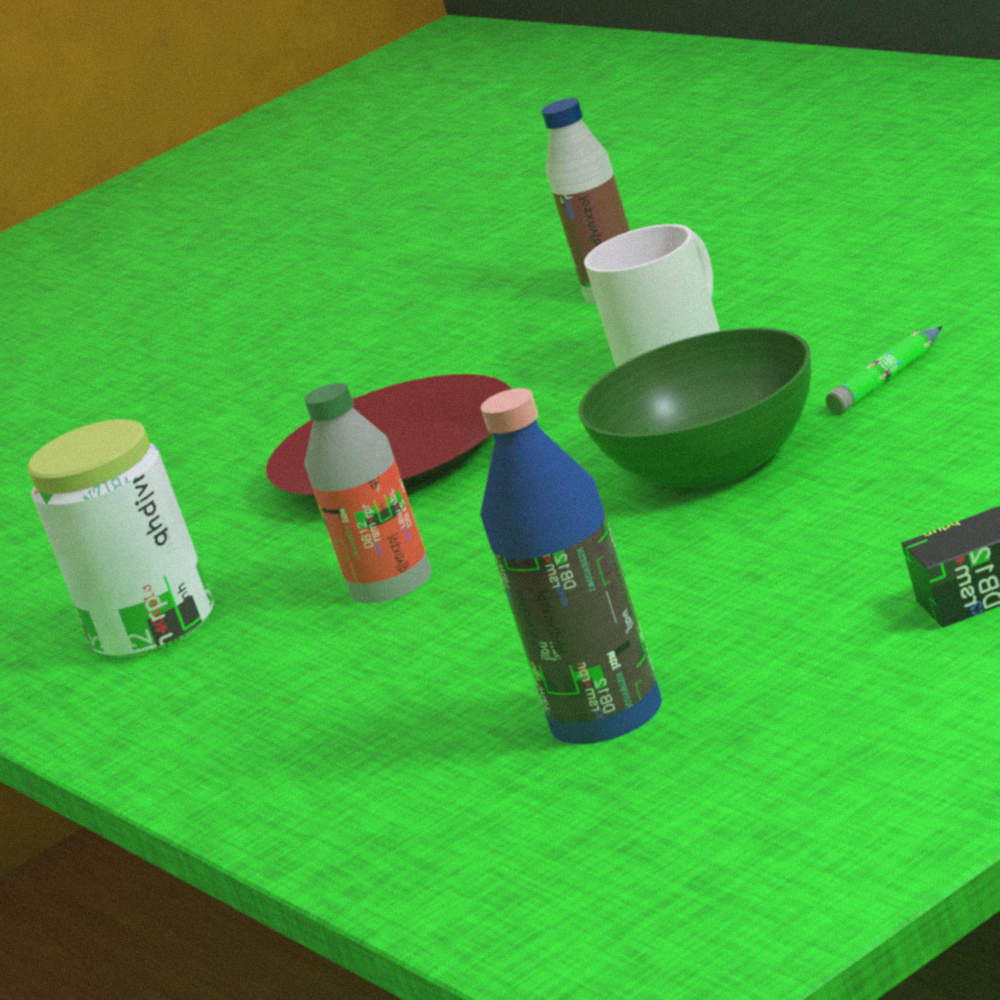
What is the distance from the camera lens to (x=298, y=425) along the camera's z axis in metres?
2.444

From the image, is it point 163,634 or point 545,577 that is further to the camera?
point 163,634

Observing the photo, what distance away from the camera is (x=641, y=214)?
265.5cm

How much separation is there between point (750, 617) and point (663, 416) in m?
0.297

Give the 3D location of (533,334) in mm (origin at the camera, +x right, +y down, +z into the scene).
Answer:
(26, -129, 2473)

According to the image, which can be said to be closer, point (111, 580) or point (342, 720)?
point (342, 720)

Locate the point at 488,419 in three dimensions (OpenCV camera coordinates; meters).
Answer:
(-0.006, -0.045, 1.781)

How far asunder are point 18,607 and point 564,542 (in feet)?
2.050

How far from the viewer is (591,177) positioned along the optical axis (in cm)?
244.7

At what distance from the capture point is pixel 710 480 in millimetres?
2093

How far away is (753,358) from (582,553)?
426 millimetres

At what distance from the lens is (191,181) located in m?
3.142

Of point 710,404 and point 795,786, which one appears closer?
point 795,786

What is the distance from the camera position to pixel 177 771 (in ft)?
6.440

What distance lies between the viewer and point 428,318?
2.577 metres

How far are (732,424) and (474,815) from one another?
1.238 feet

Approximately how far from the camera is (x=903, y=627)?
1.855 meters
